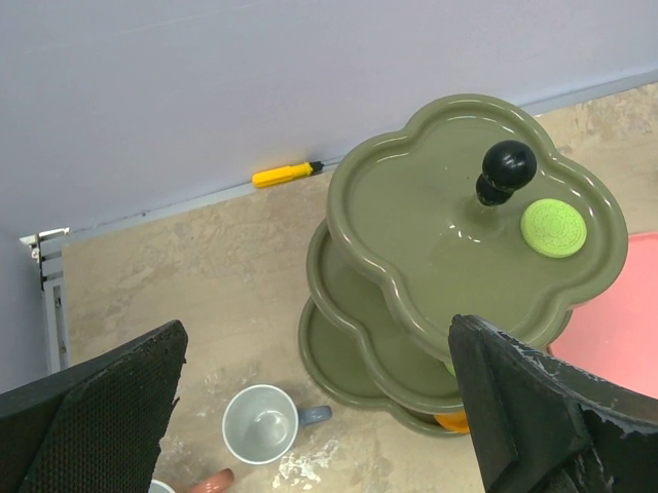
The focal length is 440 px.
How much farther from the camera is the point at column 336, row 29 than the point at column 553, row 157, in centimetres? 15.1
How much farther from the camera is the point at column 463, row 71 than the point at column 477, row 154, in centimetres? 25.1
How much farther from the camera is the point at column 299, row 309 than the point at column 469, row 387, in centimetres? 40.5
If you stretched a string from the point at column 553, row 157 straight to the point at column 463, row 71, how long would it be, in centimetres? 31.2
